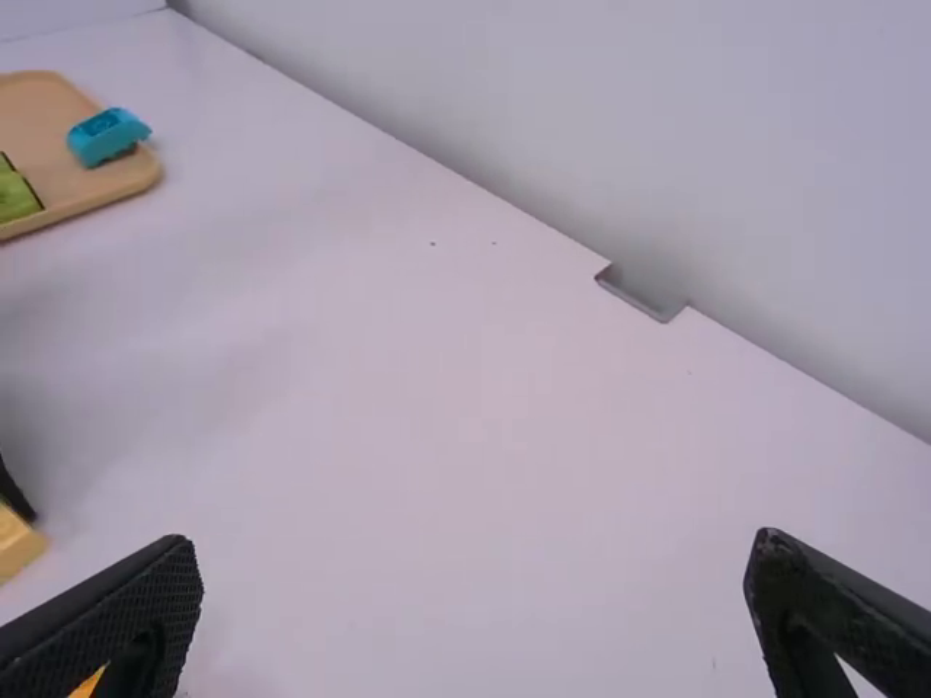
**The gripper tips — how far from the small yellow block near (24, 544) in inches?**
10.4 inches

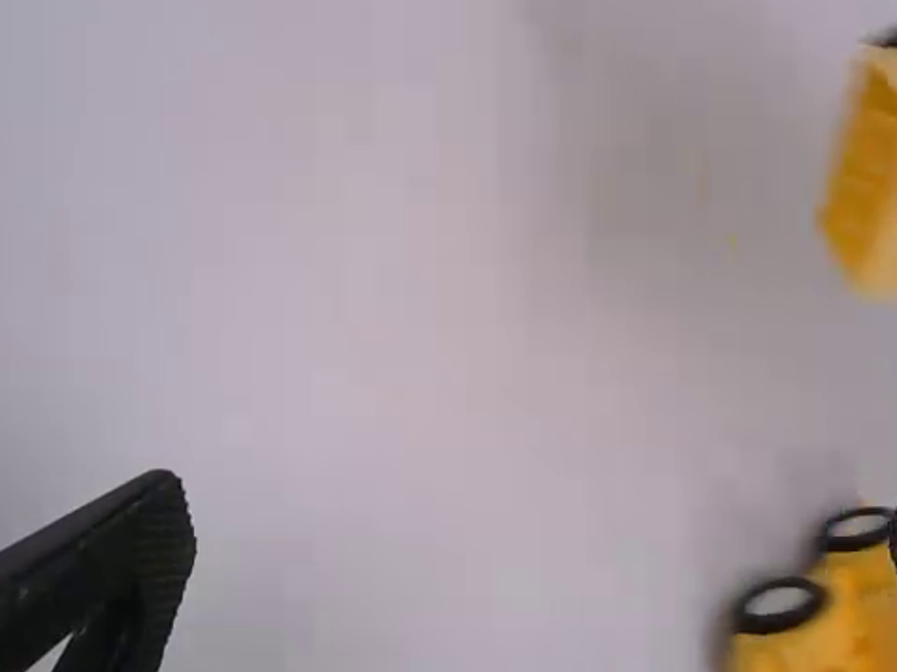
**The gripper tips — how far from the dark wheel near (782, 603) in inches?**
6.2 inches

